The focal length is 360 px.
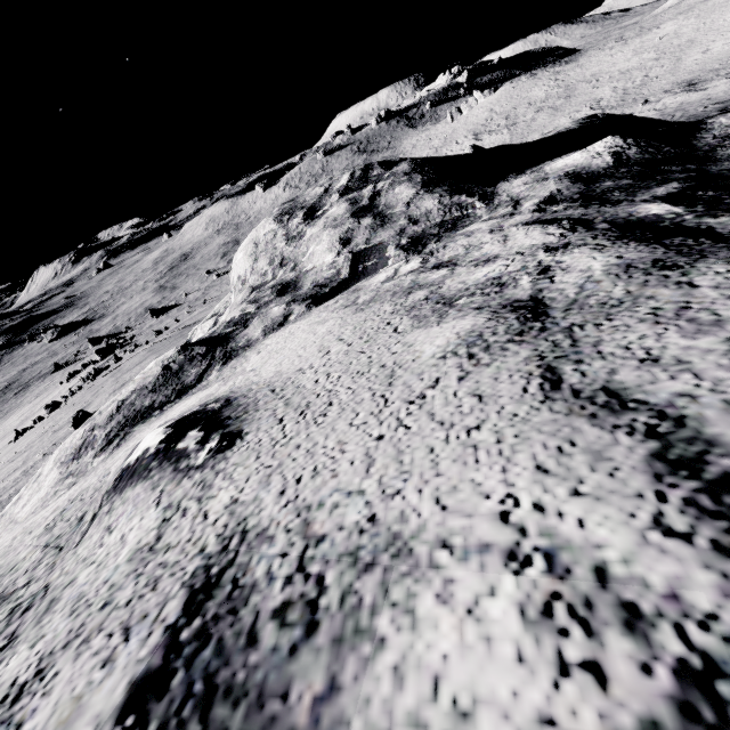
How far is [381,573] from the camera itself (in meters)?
0.86

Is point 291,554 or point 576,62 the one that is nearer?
point 291,554

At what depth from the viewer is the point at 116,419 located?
3.60 metres

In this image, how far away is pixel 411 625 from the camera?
0.73 meters

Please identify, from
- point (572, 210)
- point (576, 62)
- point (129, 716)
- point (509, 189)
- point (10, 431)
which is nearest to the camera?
point (129, 716)

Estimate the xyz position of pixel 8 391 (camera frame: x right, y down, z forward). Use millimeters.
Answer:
(-48615, 3656, 49781)

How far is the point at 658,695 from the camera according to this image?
516 millimetres

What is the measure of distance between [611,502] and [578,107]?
191 feet

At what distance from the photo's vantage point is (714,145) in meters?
3.12

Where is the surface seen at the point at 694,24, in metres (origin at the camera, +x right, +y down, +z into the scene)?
(36.96, -38.25, 41.00)

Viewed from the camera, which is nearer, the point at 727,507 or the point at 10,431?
the point at 727,507

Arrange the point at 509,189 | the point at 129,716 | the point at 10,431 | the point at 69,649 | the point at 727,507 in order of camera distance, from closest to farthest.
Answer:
the point at 727,507 → the point at 129,716 → the point at 69,649 → the point at 509,189 → the point at 10,431

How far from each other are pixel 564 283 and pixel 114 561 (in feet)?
7.15

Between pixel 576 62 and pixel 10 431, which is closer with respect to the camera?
pixel 10 431

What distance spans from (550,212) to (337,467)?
247 centimetres

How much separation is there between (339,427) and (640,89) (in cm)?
5411

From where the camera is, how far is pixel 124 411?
3654 mm

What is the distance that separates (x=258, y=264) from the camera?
20.3ft

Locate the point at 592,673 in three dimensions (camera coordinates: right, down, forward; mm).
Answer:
(351, 476, 563)

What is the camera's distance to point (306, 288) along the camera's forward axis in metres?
4.51

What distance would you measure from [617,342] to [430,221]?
3400 mm

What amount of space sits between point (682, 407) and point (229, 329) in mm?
4462

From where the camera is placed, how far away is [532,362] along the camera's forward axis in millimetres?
1311
